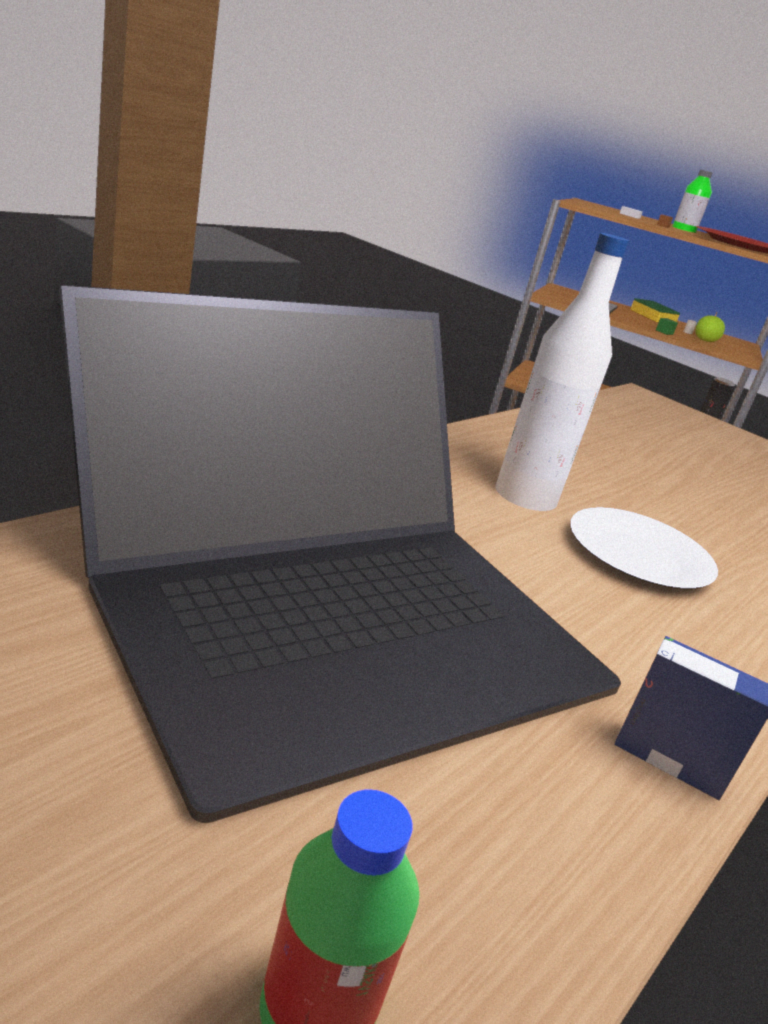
Would you say the plate near 644,547 is behind the box near 695,717, depth-wise, from the camera's view?

yes

Guess how far point 558,627 is from the lens. Use inches. Round it. Reply in plain English.

Estimated at 27 in.

Range to the bottle near 562,388 in inches? Round it. Reply in plain English.

Somewhere near 33 in.

In three-dimensional space, how far apart are the bottle near 562,388 and the plate near 644,547 in inches? Round it. Reply in plain English.

Best guess: 8 in.

How far is it from the box near 695,717 over to point 740,733 in inches? Round it. Reply in plain English.

Looks like 1 in.

When you look at this picture and think about how far things are from the camera, which would you say is nearer, point 457,531 or point 347,1014? Reply in plain English.

That's point 347,1014.

From the camera's point of view, how much farther is point 510,476 than point 740,733 in inches? Round it. Reply in plain English.

About 15 in further away.

